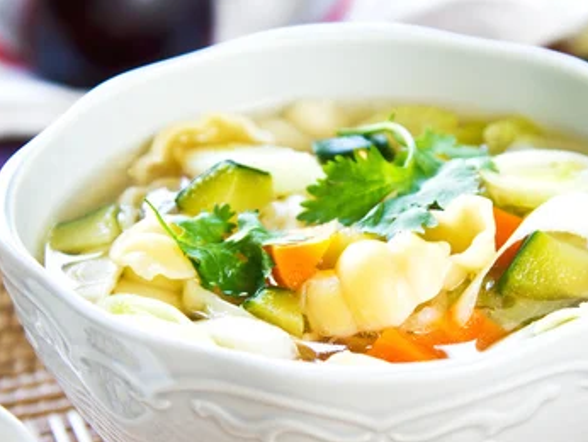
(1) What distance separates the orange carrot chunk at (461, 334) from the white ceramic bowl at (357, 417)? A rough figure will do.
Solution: 0.05 m.
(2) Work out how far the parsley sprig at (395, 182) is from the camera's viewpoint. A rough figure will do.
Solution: 0.47 m.
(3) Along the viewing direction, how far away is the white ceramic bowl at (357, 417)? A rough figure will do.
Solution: 0.39 m.
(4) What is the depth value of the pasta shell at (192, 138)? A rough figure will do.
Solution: 0.50 m.
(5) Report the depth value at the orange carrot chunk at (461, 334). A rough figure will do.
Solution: 0.44 m.
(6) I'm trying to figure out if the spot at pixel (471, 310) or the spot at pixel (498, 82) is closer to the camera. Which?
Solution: The spot at pixel (471, 310).
